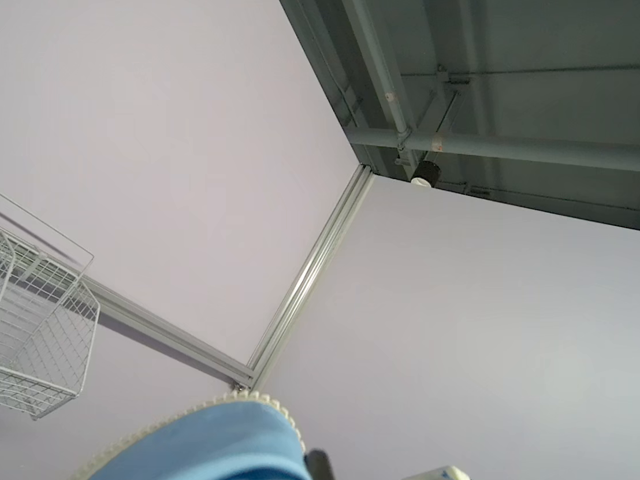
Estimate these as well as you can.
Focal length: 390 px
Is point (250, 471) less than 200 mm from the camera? Yep.
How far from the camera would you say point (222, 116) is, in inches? 25.6
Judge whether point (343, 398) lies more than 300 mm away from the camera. Yep.
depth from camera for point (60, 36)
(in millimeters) 446
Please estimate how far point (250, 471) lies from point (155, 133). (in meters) 0.569
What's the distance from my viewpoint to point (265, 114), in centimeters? 72.6
